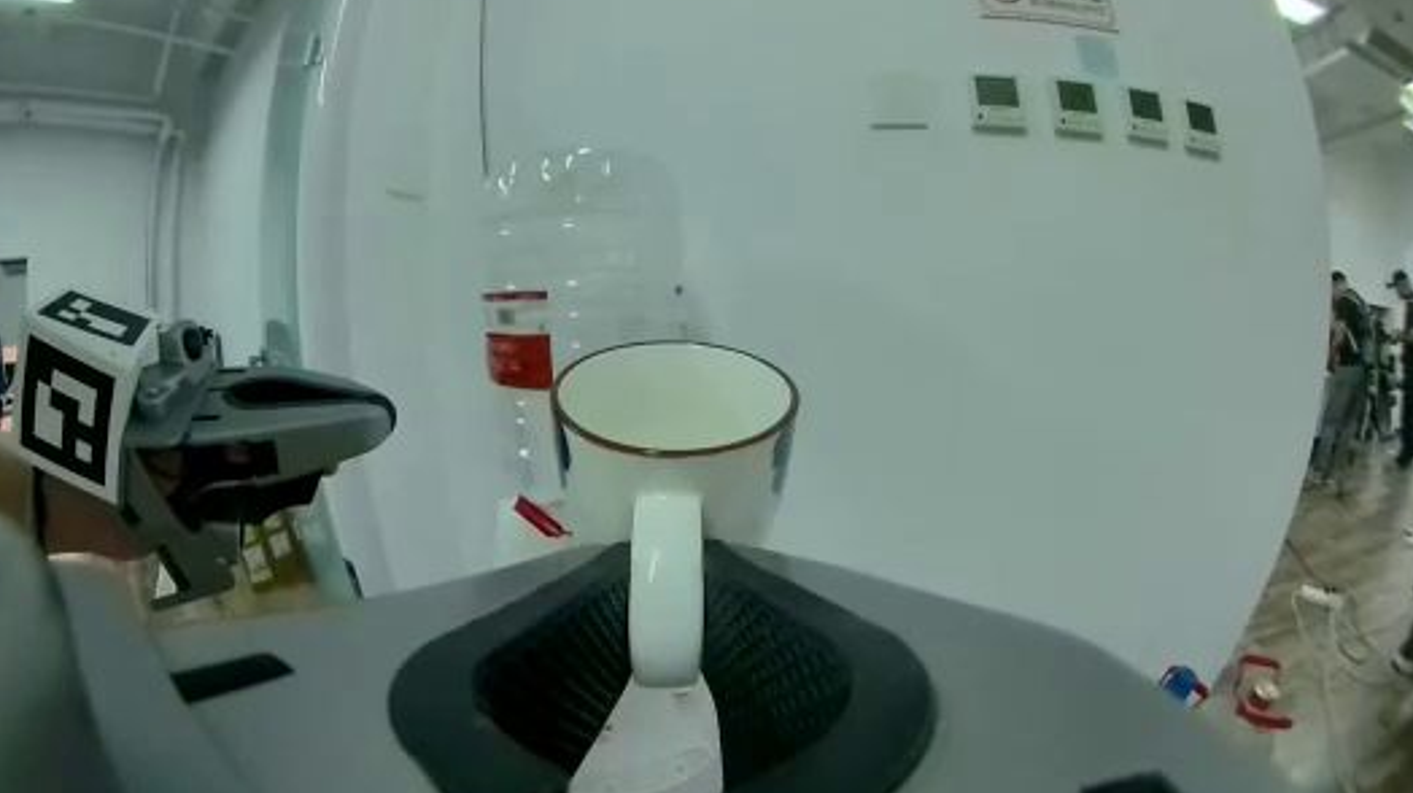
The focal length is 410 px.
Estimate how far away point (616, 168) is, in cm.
39.3
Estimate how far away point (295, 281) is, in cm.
62.3
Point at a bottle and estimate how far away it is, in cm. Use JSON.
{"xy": [554, 316], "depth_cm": 38.1}
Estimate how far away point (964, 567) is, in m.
0.511
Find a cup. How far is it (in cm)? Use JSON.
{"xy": [672, 424], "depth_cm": 13.3}
